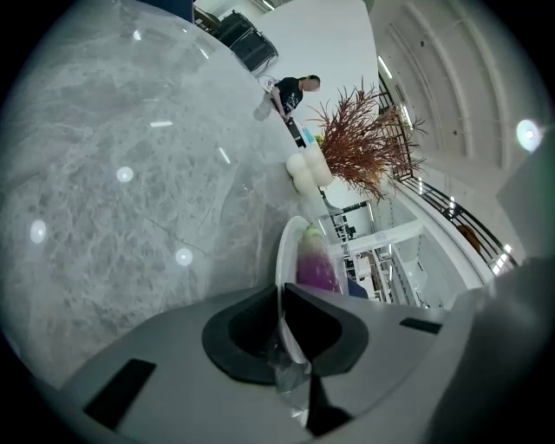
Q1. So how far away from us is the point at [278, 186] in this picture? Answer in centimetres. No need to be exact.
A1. 21 cm

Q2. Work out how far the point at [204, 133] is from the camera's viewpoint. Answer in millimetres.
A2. 105 mm

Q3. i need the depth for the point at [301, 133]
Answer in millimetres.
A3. 1082 mm

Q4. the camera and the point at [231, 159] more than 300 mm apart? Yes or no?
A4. no

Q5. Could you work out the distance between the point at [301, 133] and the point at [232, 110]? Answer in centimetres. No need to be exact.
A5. 116 cm

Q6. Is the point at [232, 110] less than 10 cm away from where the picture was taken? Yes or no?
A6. no

